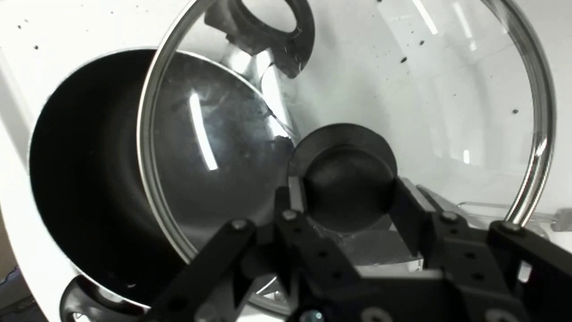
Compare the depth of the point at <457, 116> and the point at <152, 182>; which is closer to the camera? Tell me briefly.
The point at <152, 182> is closer.

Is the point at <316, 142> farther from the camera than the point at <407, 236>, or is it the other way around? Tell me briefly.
It would be the point at <316, 142>.

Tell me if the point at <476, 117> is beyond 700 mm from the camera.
no

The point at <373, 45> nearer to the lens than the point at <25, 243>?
yes

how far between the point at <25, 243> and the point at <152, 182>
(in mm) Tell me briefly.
They're about 375 mm apart.

